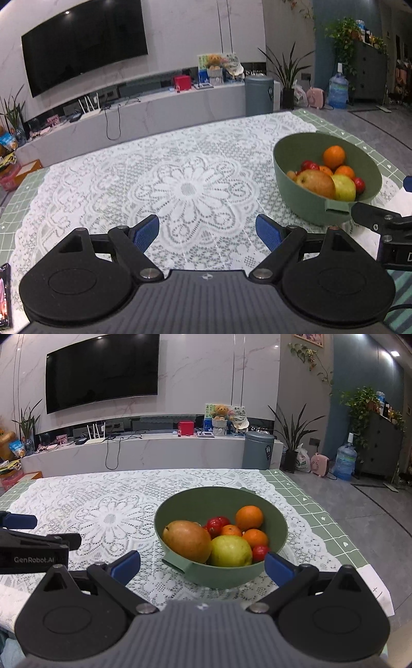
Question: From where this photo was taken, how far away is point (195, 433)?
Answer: I'd estimate 175.7 centimeters.

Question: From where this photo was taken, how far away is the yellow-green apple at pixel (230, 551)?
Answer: I'd estimate 25.5 centimeters.

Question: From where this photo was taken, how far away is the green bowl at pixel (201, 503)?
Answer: I'd estimate 36.5 centimeters.

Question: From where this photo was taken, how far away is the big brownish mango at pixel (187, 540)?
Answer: I'd estimate 23.9 centimeters.

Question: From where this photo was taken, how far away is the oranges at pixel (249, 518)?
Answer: I'd estimate 31.4 centimeters.

